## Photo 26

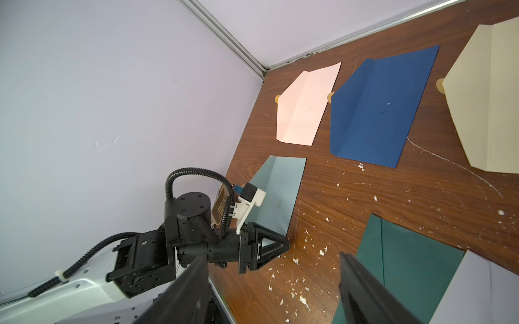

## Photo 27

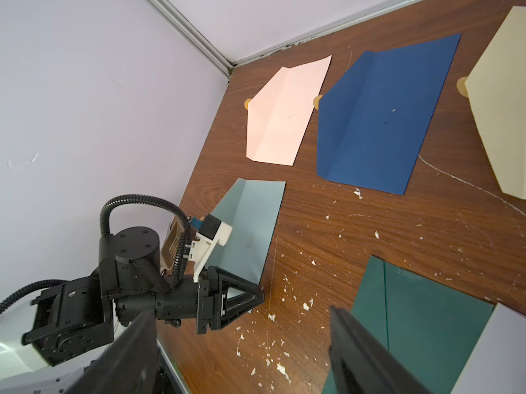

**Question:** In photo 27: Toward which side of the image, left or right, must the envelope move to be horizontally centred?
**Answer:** Left

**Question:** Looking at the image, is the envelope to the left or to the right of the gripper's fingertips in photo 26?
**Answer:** Right

